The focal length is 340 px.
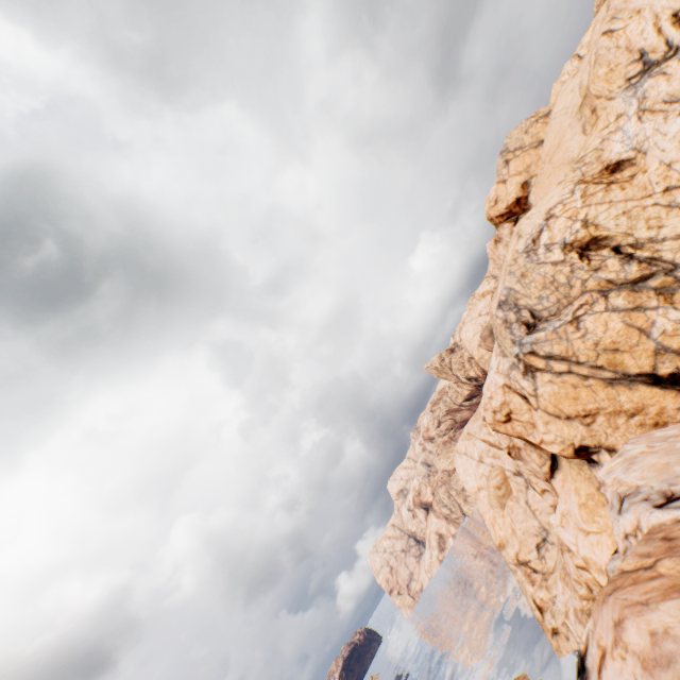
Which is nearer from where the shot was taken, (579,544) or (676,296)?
(676,296)

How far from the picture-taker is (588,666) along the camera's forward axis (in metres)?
7.75

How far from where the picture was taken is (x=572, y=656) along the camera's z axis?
116ft

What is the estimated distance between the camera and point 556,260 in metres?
23.5

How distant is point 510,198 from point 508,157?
5.96m

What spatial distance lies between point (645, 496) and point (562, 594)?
28.7m

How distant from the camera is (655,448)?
40.0ft

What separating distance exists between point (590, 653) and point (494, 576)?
81.3 meters

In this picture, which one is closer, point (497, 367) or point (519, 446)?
point (497, 367)

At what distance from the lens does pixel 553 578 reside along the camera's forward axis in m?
40.6

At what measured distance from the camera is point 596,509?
2648 cm

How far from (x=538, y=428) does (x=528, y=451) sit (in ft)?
18.9

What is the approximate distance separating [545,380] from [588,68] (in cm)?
2412

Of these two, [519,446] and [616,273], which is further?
[519,446]

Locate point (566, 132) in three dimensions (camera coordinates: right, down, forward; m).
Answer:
(20.29, -18.58, 30.41)

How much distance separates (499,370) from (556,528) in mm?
14568

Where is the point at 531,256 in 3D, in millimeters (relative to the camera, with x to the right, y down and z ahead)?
(14075, -6121, 24953)

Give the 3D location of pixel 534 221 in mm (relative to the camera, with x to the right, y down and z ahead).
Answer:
(14694, -8929, 25625)

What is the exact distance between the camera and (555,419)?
2581 centimetres

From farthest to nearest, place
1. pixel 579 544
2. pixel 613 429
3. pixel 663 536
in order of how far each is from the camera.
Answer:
pixel 579 544
pixel 613 429
pixel 663 536

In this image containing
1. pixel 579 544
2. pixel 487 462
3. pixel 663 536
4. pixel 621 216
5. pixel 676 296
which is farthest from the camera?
pixel 487 462

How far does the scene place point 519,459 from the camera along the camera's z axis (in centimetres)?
3428

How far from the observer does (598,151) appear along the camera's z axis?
25.0m
